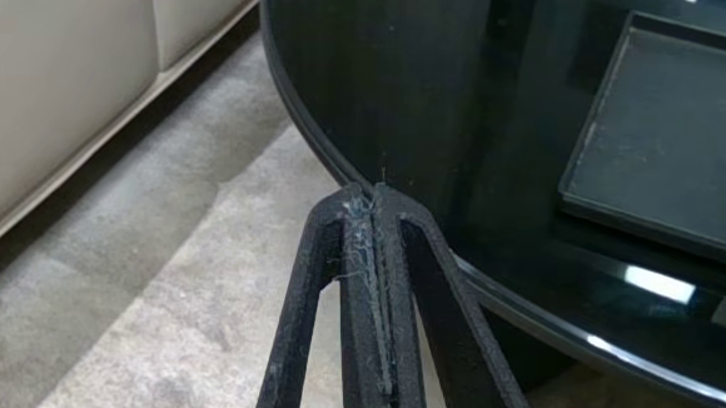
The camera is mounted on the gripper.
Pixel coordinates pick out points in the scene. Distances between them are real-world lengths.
- straight-line distance pixel [123, 193] to pixel [601, 108]: 79 cm
- closest between pixel [676, 184] and pixel [48, 16]: pixel [676, 184]
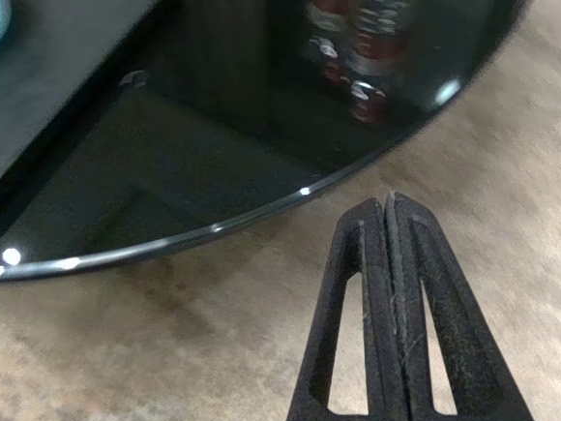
- straight-line distance pixel [44, 68] to pixel [524, 183]: 74 cm
- closest between pixel [250, 87] and pixel [29, 397]: pixel [250, 87]
